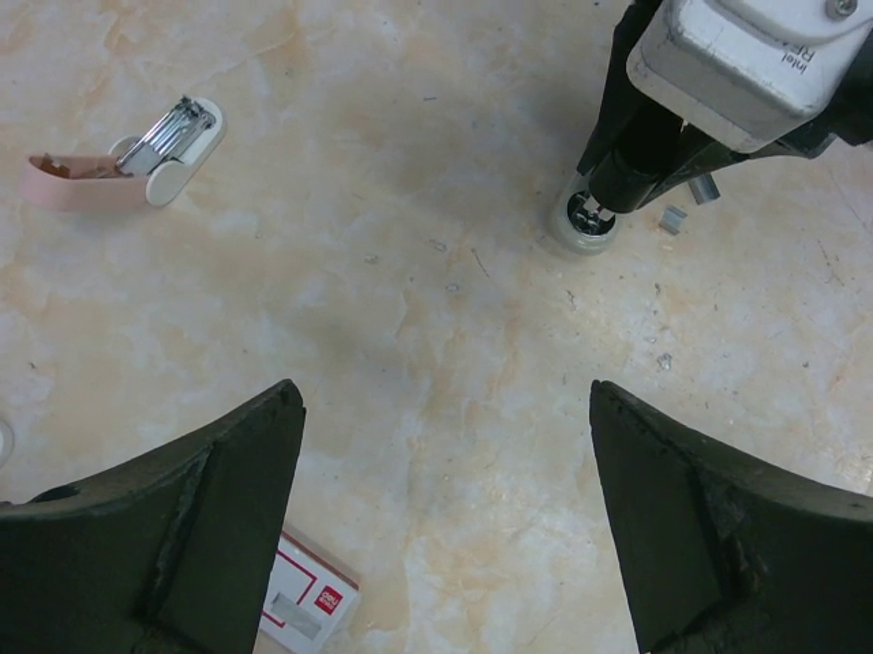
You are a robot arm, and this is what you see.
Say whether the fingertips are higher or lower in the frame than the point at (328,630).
Higher
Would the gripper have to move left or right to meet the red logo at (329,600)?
Left
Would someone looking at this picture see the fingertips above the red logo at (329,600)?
Yes
